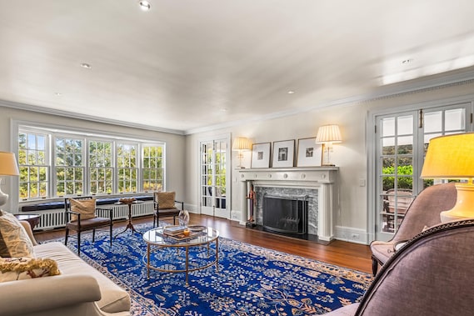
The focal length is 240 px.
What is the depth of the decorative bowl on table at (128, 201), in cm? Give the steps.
Edges: (119, 201), (136, 200)
Real span ~ 32.5 cm
Span in pixels = sqrt((136 - 119)**2 + (201 - 200)**2) = 17 px
Depth = focal length * real span / span in pixels = 240 * 32.5 / 17 = 458.8 cm
